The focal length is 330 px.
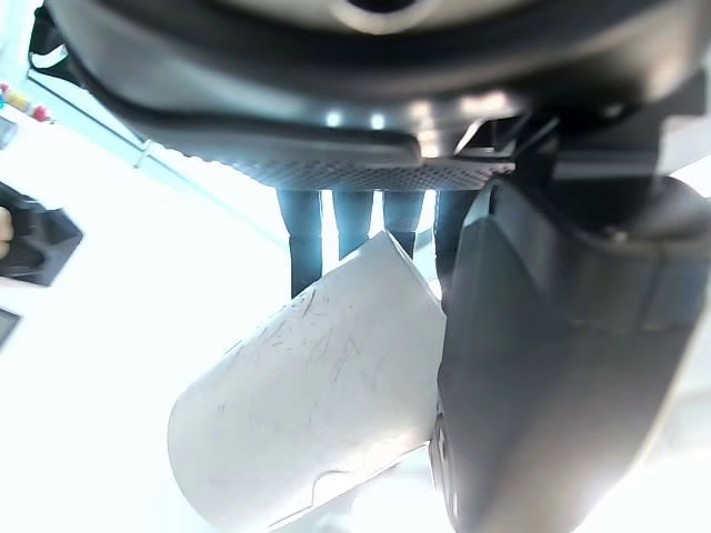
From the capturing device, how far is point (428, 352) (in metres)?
0.080

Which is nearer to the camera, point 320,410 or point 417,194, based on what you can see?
point 320,410

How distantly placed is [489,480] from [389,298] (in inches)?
1.73

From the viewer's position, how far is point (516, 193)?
4.5cm

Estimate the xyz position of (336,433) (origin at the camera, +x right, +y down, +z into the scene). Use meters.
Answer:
(-0.009, 0.040, 0.088)

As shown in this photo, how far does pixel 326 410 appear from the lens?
88 mm

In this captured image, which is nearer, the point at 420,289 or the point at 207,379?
the point at 420,289

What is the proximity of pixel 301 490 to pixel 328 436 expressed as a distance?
0.019 meters

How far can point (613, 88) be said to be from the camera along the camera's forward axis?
0.136ft

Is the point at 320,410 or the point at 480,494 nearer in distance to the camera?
the point at 480,494

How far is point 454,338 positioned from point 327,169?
41 mm

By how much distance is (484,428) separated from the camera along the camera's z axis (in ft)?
0.189

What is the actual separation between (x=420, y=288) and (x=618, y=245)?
4.9 centimetres

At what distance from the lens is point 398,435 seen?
8.5 centimetres

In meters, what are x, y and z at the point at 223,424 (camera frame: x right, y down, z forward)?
(-0.043, 0.041, 0.096)

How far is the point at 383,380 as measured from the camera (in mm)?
84

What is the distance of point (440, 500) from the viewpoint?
7.6 centimetres

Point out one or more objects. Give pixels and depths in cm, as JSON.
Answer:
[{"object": "cup", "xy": [313, 409], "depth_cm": 8.9}]
